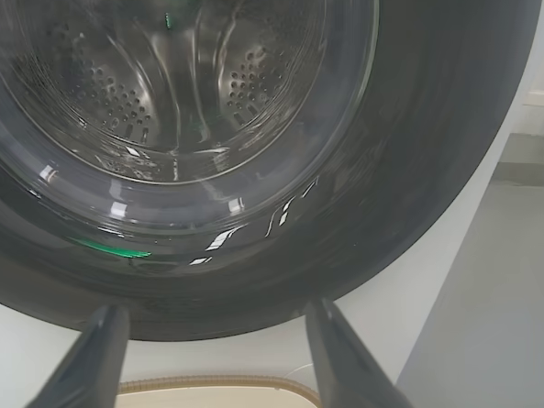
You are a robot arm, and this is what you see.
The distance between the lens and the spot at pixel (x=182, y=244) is 379 millimeters.
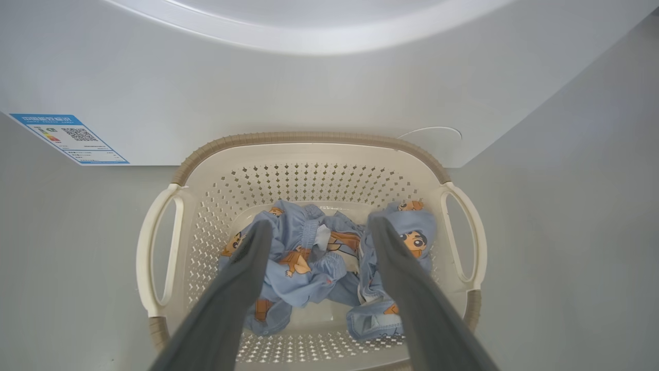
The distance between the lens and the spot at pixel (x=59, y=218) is 315 millimeters.
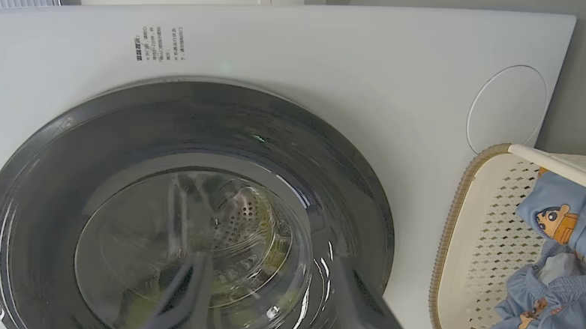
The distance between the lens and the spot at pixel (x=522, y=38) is 414 millimeters.
